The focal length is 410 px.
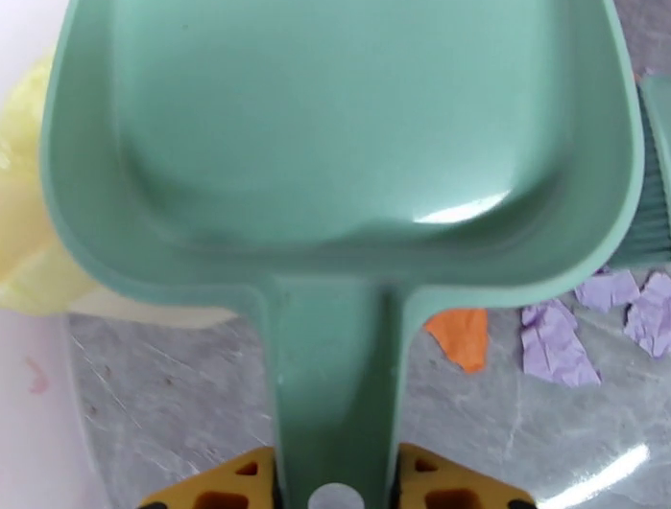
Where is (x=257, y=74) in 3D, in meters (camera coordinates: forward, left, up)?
(0.094, 0.020, 0.046)

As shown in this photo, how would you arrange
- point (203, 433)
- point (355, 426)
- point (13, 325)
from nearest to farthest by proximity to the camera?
point (355, 426)
point (203, 433)
point (13, 325)

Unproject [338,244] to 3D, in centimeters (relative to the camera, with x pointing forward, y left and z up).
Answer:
(9.8, -0.1, 0.2)

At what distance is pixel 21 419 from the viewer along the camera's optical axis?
1.230 feet

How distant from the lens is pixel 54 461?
0.389 meters

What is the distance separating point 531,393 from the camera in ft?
1.053

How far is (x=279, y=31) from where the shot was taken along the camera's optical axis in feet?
0.305

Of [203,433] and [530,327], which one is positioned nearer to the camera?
[530,327]

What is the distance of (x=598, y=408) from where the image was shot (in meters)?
0.297

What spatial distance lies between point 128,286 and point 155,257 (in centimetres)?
1.9

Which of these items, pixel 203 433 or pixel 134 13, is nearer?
pixel 134 13

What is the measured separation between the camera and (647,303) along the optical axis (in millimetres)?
308

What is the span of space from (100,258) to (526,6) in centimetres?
12.6

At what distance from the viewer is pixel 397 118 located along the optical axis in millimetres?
94

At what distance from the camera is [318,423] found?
0.228 feet

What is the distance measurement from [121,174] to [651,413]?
450 mm

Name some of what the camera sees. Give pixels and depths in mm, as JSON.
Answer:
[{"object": "mint-green dustpan", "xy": [350, 127], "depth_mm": 95}]

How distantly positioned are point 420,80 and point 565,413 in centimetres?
34.5
